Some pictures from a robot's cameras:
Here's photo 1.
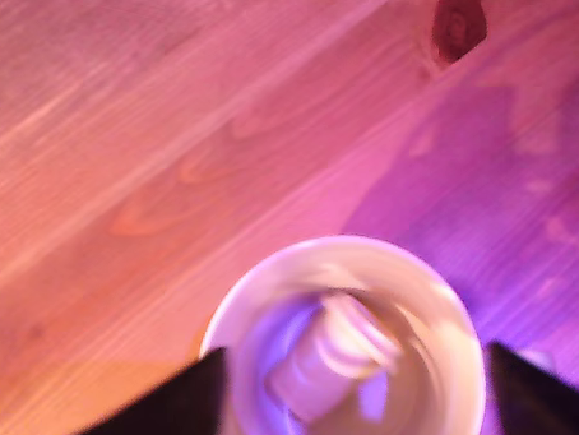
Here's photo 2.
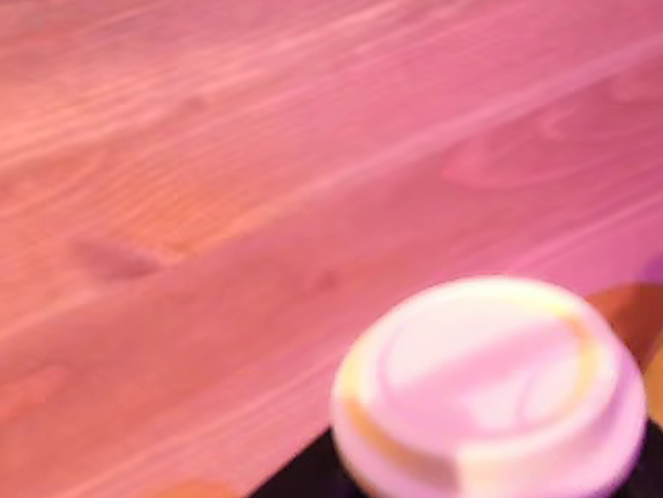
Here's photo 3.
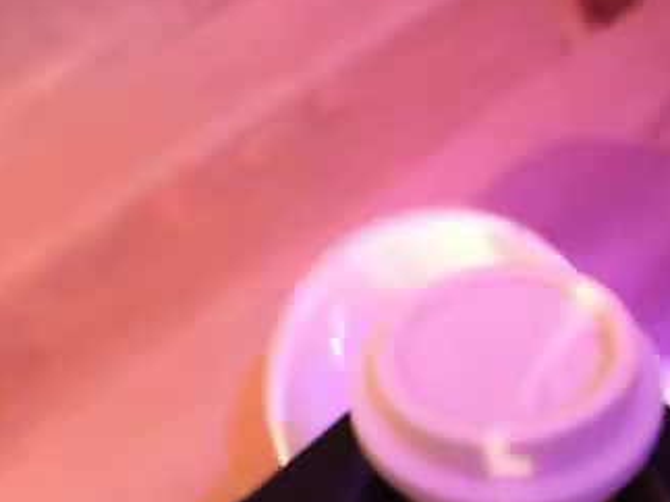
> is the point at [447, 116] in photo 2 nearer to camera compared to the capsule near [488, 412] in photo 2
Nope.
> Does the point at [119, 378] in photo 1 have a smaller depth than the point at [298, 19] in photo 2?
Yep.
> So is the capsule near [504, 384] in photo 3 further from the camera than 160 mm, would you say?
Nope.
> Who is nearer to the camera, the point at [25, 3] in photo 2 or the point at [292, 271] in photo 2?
The point at [292, 271] in photo 2.
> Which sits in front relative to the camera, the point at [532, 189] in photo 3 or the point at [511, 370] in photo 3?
The point at [511, 370] in photo 3.
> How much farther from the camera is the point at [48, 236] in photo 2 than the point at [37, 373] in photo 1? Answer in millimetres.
42 mm.
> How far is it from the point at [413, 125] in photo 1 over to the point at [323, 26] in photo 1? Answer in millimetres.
About 68 mm.
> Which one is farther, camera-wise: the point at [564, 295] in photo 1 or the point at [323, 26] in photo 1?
The point at [323, 26] in photo 1.
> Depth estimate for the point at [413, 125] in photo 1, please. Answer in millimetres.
About 267 mm.
